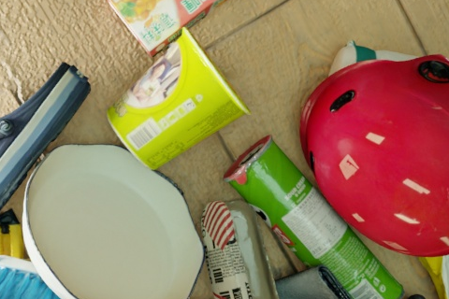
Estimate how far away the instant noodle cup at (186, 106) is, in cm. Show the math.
Edges: (121, 143), (218, 70)
Actual span: about 12.7 cm
Apparent span = sqrt((218 - 121)^2 + (143 - 70)^2) = 121 px
Focal length: about 860 px
Distance from the camera = focal length * actual span / apparent span = 860 * 12.7 / 121 = 90.3 cm
